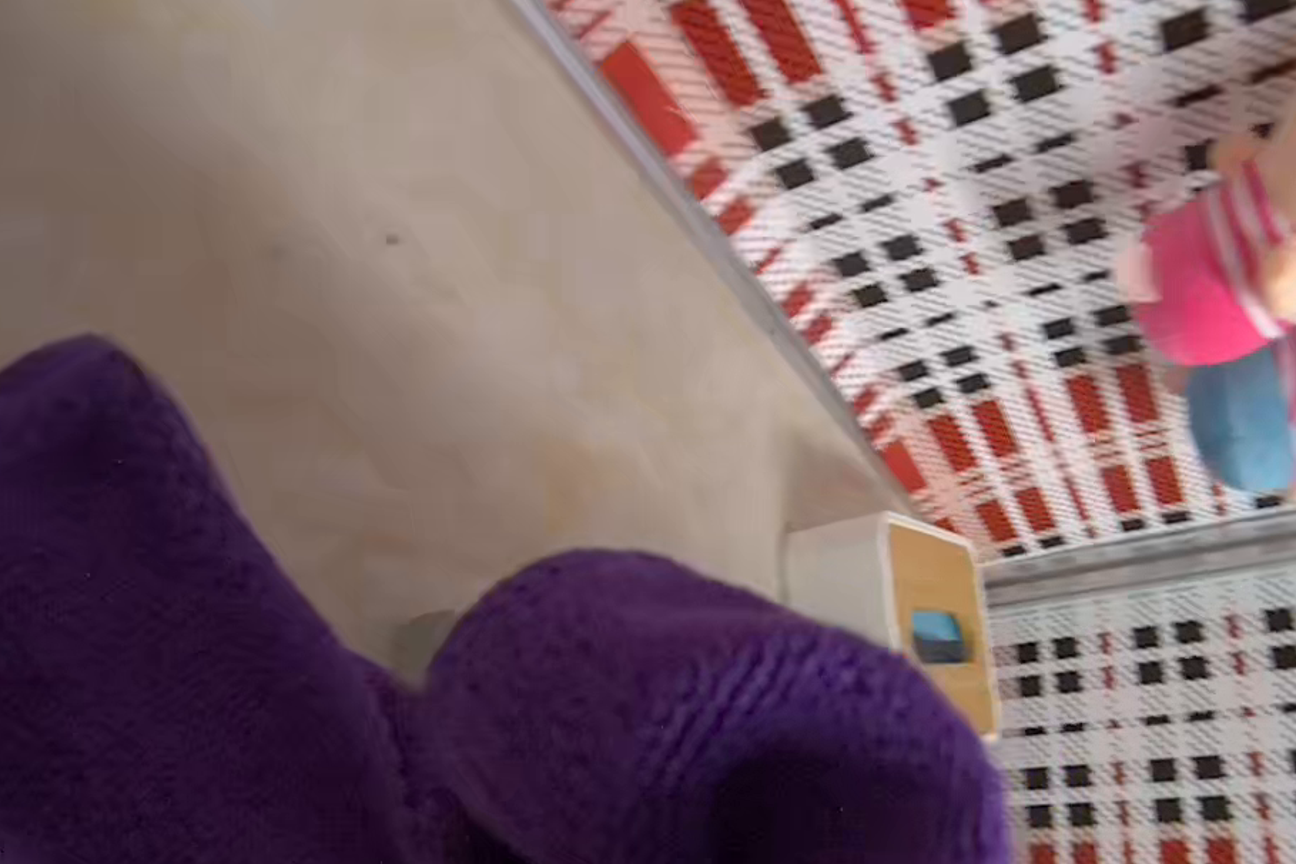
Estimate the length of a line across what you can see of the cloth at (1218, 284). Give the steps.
Physical size ≈ 7.1 cm
Edges: (1176, 212), (1255, 348)
Apparent size = sqrt((1255 - 1176)^2 + (348 - 212)^2) = 157 px
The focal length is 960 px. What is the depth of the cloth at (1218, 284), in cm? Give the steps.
Distance = focal length * physical size / apparent size = 960 * 7.1 / 157 = 43.4 cm
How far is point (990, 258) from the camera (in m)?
0.585
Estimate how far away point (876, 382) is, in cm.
68.8
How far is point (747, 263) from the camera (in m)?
0.596
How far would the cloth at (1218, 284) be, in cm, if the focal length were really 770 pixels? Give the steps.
Distance = focal length * physical size / apparent size = 770 * 7.1 / 157 = 34.8 cm
